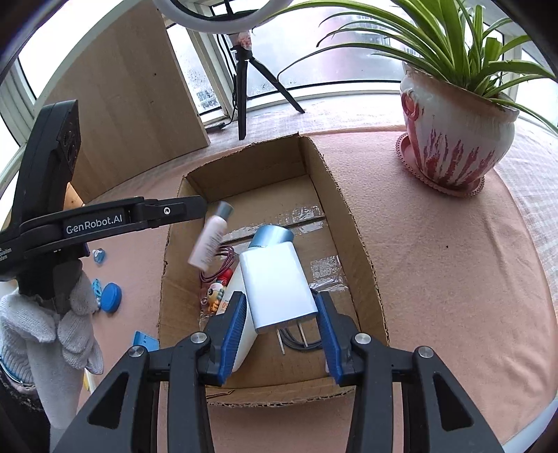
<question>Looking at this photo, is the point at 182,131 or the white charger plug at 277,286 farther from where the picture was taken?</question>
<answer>the point at 182,131</answer>
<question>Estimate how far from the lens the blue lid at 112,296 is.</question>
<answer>0.245 metres</answer>
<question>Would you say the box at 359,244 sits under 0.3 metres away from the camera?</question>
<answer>yes</answer>
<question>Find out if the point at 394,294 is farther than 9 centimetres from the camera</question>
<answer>yes</answer>
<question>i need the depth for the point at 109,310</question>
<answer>0.236 metres</answer>
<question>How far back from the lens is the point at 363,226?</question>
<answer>0.223 metres</answer>
